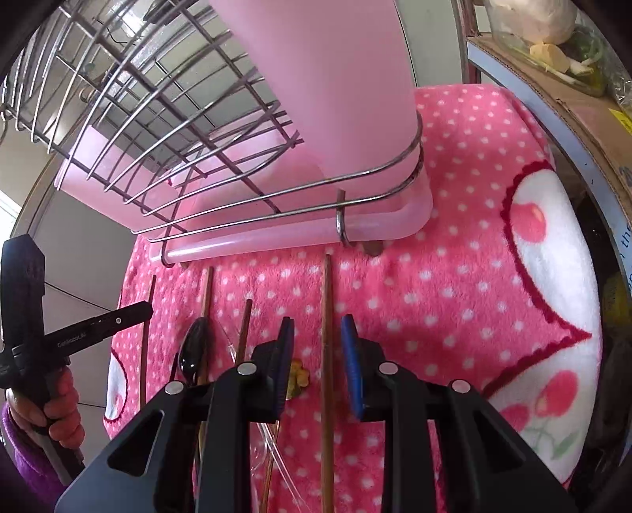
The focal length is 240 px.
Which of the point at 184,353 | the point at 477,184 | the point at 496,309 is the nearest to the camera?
the point at 496,309

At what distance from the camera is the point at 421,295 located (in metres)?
0.13

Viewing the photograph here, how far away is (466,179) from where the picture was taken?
0.14 metres

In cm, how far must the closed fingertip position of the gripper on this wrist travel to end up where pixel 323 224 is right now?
5.6

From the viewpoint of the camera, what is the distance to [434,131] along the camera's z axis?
0.539ft

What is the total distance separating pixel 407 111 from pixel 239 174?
0.08 m

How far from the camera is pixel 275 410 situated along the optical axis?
0.218 ft

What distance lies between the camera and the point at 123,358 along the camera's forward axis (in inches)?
8.65

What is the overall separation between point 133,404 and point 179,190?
0.26 meters

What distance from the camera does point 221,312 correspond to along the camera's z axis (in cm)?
18.5

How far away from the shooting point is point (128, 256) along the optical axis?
747mm

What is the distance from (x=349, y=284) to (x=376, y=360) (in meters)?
0.07

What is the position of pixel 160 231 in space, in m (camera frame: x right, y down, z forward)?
(-0.151, -0.028, 0.198)

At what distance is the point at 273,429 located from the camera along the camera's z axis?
13.1 cm

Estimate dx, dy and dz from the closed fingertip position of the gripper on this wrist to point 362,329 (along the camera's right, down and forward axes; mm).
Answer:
(25, 4, 9)

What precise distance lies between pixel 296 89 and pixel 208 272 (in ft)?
0.59

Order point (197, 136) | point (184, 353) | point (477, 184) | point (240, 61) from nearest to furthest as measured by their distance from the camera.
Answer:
point (197, 136) < point (477, 184) < point (184, 353) < point (240, 61)

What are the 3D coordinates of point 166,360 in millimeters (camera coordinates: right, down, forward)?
(-147, 98, 190)

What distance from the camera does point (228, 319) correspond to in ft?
0.59

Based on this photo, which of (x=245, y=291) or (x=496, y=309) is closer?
(x=496, y=309)

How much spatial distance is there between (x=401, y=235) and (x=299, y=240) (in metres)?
0.06

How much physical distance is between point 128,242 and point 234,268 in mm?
883

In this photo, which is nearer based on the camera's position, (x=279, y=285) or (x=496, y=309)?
(x=496, y=309)

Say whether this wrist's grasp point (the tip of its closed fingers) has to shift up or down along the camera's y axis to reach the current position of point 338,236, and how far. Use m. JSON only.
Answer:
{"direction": "up", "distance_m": 0.049}

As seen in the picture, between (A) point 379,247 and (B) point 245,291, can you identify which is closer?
(A) point 379,247

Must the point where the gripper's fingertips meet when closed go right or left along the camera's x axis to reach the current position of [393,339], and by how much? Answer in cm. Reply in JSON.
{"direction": "right", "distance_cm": 4.2}

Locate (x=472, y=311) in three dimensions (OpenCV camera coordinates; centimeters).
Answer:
(8.7, 2.8, 11.4)
